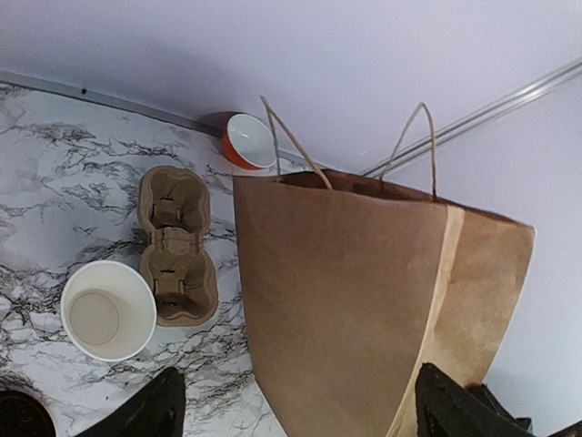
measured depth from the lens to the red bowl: 22.9 in.
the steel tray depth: Steel tray not visible.
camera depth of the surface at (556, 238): 20.8 in.
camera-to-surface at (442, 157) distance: 29.7 in.
